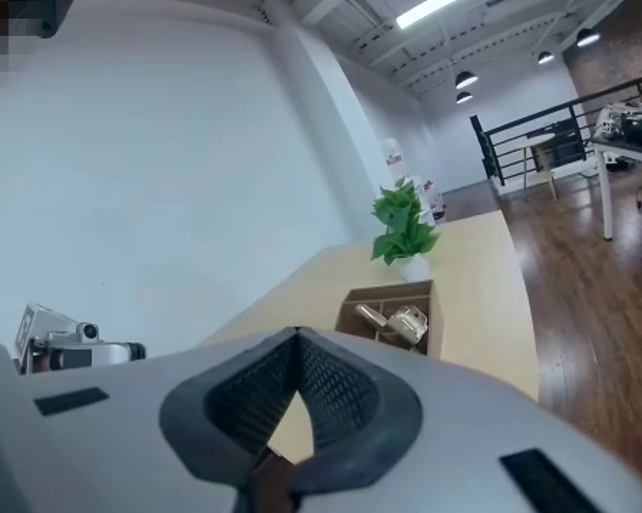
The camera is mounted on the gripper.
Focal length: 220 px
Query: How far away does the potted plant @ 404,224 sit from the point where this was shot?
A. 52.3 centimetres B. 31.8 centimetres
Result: A. 52.3 centimetres
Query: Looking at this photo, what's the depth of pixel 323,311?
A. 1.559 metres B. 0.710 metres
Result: B. 0.710 metres
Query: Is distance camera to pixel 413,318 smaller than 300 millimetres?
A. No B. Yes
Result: A. No
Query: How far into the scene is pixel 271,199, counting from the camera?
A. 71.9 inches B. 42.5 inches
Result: B. 42.5 inches
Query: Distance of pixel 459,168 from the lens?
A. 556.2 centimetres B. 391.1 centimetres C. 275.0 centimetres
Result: B. 391.1 centimetres
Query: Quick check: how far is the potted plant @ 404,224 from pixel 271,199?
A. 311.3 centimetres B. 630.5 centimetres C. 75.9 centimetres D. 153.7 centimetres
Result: C. 75.9 centimetres
